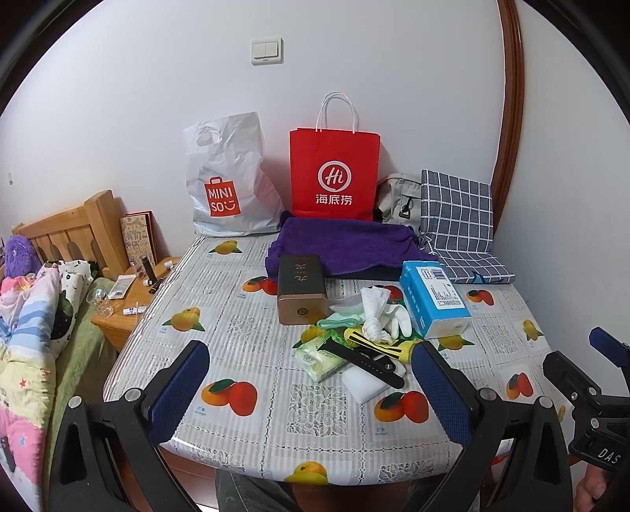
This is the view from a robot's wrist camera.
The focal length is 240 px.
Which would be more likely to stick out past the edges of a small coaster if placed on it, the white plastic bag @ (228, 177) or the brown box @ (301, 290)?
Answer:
the white plastic bag
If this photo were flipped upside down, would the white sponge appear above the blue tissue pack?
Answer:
yes
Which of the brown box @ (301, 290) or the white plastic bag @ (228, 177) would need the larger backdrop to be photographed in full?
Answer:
the white plastic bag
